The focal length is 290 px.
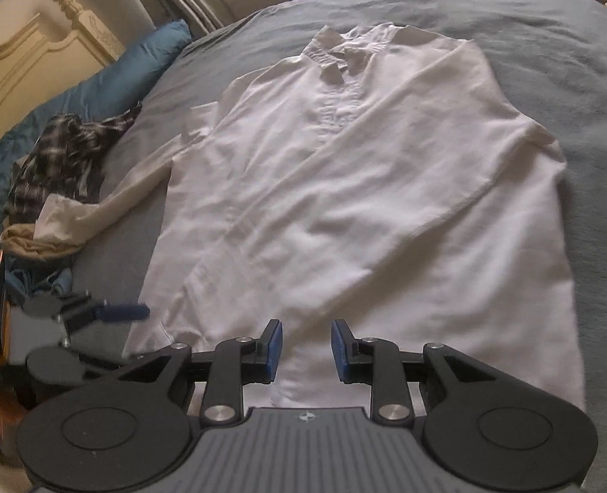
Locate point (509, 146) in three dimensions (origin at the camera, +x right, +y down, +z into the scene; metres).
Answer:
(0.189, -0.094, 0.216)

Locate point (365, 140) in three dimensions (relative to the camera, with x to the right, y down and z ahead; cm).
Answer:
(6.4, -11.0, 29.1)

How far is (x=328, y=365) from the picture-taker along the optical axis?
0.704 feet

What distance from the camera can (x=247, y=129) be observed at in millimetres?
384

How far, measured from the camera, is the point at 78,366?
15.0 centimetres

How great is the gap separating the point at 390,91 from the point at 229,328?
12.46 inches

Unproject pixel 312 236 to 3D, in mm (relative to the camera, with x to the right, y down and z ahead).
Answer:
(8, -9, 265)

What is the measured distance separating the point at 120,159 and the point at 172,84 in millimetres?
273

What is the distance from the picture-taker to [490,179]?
0.22 meters

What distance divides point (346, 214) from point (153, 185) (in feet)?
1.06

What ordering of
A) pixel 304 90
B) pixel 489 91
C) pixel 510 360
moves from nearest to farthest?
1. pixel 510 360
2. pixel 489 91
3. pixel 304 90

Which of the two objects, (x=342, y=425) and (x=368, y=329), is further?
(x=368, y=329)

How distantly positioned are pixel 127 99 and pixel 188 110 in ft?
1.25

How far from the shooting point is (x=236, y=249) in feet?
0.96

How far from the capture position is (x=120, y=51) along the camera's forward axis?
1.05 metres

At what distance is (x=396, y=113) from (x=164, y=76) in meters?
0.83

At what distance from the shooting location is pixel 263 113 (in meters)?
0.39

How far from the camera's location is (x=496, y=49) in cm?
29.5

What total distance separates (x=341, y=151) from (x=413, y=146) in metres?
0.07

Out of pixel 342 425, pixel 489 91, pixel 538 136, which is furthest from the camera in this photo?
pixel 489 91

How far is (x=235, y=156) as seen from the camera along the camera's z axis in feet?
1.20

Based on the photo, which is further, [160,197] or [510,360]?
[160,197]

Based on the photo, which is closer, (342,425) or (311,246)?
(342,425)
